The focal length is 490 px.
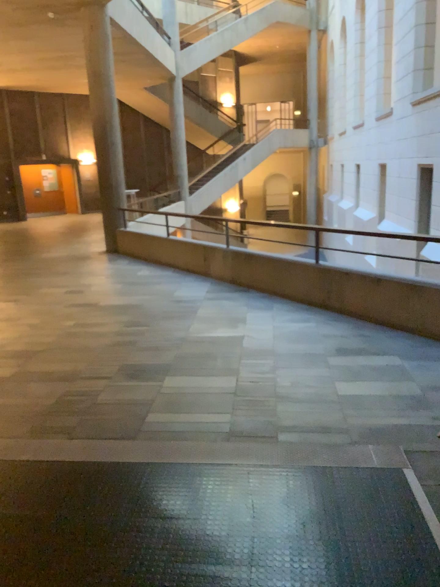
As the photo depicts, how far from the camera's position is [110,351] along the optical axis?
183 inches

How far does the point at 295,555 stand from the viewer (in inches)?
82.0

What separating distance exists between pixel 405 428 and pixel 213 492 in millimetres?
1347

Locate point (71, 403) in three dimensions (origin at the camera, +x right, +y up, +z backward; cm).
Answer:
(-110, -86, -364)

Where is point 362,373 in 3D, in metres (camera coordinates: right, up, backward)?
(1.15, -0.69, -3.94)

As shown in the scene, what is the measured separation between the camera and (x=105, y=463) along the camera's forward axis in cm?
284

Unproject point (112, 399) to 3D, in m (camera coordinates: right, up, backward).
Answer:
(-0.80, -0.84, -3.69)

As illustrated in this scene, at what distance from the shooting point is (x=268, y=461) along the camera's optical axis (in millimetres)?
2801

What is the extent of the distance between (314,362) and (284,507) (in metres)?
1.94

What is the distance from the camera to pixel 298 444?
9.72 feet

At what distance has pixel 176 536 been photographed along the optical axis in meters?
2.21

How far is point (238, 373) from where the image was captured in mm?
4051

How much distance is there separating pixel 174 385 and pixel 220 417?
2.13ft

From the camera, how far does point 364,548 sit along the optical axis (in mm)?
2102

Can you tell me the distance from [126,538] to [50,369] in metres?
2.35

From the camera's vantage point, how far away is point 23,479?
2.71 metres

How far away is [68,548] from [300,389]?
2.04 metres
